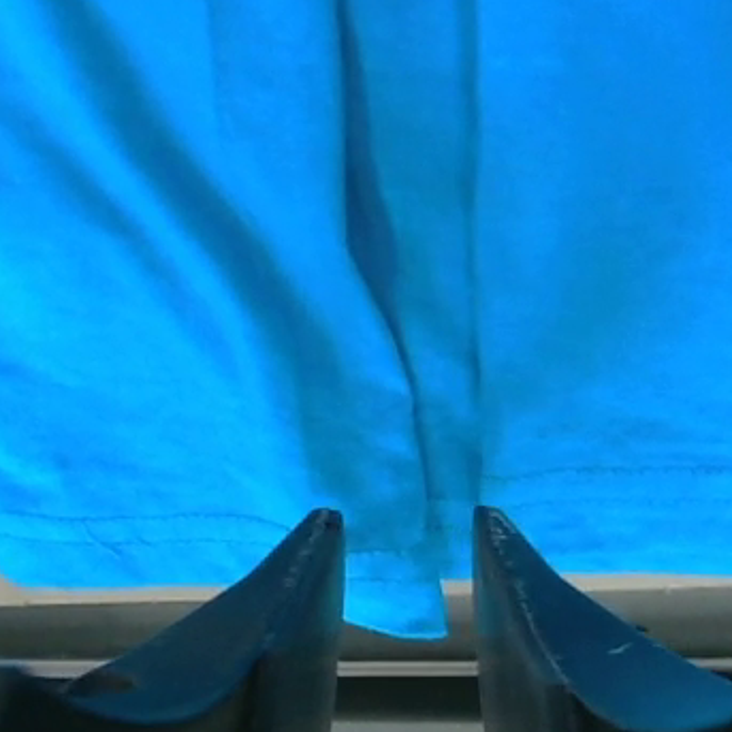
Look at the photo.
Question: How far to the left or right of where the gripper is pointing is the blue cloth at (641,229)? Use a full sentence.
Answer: The lateral offset of the blue cloth at (641,229) from the gripper fingertips is 39 mm to the right.

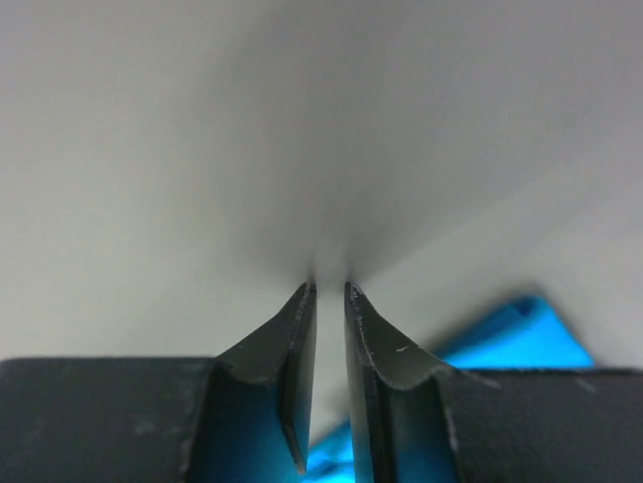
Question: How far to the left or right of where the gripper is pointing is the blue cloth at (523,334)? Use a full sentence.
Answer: The lateral offset of the blue cloth at (523,334) from the gripper fingertips is 78 mm to the right.

